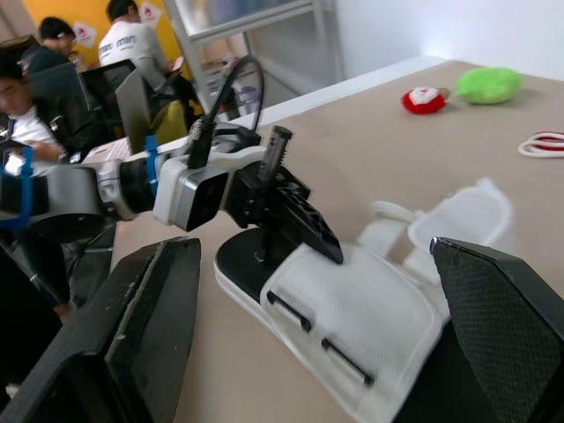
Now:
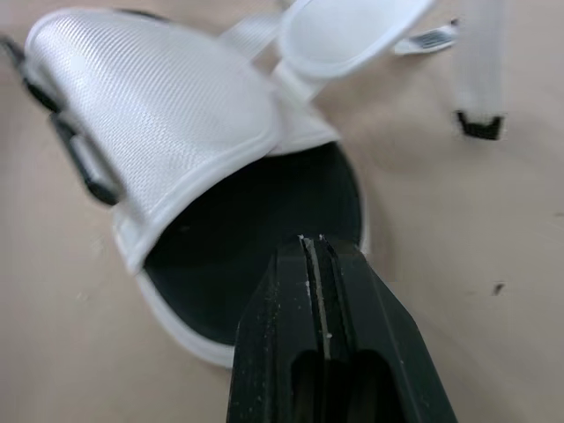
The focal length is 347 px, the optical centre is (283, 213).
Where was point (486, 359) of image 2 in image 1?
out of view
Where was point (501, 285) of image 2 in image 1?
out of view
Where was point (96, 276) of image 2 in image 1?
out of view
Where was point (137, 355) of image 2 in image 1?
out of view
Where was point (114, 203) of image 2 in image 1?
on the gripper
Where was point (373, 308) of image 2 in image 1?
on the gripper
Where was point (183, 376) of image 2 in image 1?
out of view
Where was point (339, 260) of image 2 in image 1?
on the gripper
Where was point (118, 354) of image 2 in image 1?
out of view
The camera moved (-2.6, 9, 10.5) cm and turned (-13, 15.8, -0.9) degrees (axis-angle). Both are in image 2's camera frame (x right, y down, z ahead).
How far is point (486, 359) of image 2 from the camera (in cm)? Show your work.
Same point in image 1: out of view, so can't triangulate
Depth: about 11.2 cm
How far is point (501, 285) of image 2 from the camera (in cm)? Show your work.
Same point in image 1: out of view, so can't triangulate
Depth: about 12.7 cm
